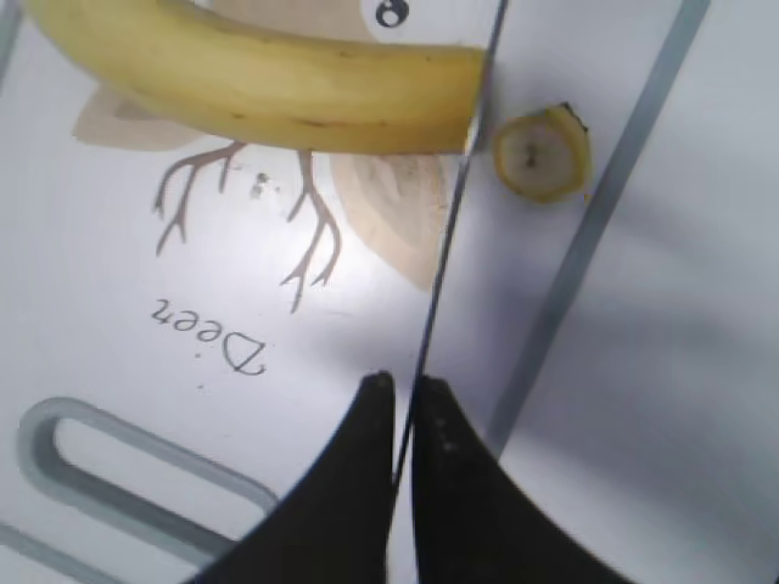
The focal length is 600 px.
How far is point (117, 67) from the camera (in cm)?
18.1
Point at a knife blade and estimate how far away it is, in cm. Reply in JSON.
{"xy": [450, 229], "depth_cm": 21.8}
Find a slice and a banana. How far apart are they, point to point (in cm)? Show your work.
Slice: pixel (541, 153), depth ≈ 21.1 cm
Banana: pixel (256, 79), depth ≈ 17.5 cm
Offset across the image ≈ 9.3 cm
Depth offset = 21.1 - 17.5 = 3.6 cm
Distance = sqrt(offset across the image^2 + depth offset^2) = sqrt(9.3^2 + 3.6^2) = 10.0 cm
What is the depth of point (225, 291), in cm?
22.8
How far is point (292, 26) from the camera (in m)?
0.213
